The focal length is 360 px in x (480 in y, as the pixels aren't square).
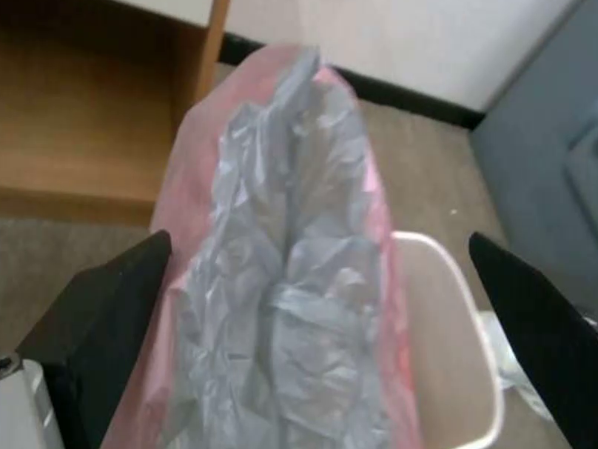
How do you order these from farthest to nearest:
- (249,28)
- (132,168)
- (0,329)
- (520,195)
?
1. (520,195)
2. (249,28)
3. (132,168)
4. (0,329)

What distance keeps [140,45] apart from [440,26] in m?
0.615

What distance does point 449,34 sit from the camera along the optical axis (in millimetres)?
821

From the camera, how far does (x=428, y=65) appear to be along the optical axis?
2.847ft

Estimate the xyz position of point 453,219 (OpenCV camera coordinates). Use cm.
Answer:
(37.0, -0.8, 88.3)

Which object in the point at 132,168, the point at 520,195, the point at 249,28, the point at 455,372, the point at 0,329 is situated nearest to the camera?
the point at 455,372

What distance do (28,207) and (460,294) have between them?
0.501 metres

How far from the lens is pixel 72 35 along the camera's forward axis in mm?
521

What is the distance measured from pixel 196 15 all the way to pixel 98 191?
0.245 meters

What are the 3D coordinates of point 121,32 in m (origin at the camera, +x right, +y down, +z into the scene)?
(-0.281, -0.228, 0.563)

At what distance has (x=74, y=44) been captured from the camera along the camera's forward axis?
0.516 metres

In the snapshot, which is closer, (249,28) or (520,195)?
(249,28)

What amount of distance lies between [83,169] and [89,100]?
89 millimetres

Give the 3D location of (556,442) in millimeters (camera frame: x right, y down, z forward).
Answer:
(520, 331, 739)

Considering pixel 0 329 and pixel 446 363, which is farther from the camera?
pixel 0 329

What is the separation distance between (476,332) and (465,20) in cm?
67.5

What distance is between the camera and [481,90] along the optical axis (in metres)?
0.974

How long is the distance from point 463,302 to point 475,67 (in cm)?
74.3

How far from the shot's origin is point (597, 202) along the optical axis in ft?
2.432

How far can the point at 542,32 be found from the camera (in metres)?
0.882

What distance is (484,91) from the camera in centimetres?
97.6

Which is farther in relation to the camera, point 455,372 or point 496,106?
point 496,106

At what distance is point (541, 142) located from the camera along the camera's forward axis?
873 millimetres
